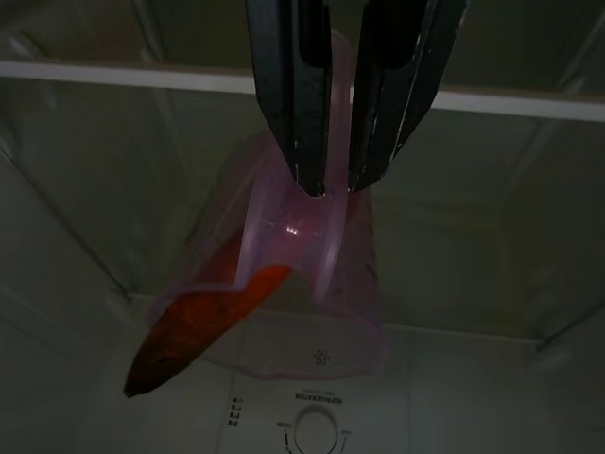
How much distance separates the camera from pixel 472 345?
0.382 m

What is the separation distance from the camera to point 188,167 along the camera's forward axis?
488 millimetres

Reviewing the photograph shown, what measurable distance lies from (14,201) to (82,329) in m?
0.137

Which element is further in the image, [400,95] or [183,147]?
[183,147]

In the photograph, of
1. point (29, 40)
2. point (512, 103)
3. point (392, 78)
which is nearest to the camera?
point (392, 78)

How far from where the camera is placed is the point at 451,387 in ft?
1.170

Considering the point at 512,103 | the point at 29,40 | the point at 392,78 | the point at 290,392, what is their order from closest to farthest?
the point at 392,78 < the point at 512,103 < the point at 29,40 < the point at 290,392

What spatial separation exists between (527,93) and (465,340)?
297mm

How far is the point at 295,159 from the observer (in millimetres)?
84

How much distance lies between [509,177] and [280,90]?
46.1cm

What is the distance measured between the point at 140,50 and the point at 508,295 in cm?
46.6

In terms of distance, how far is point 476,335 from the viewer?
381 mm

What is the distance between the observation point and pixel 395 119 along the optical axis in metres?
0.075

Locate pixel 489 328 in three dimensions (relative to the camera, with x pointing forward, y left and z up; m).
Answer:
(0.394, -0.199, -0.100)

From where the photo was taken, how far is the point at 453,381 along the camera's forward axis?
0.360 metres

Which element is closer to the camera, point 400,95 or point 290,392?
point 400,95

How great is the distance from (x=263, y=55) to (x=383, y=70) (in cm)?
2.2

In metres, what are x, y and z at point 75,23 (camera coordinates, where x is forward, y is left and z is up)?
(0.289, 0.176, 0.165)

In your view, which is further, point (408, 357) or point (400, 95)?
point (408, 357)

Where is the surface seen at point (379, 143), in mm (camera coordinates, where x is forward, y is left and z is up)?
(81, -17, 20)

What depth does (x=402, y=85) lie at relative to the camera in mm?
69

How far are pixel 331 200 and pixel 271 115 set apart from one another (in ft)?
0.124

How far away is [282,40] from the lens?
6.3 cm
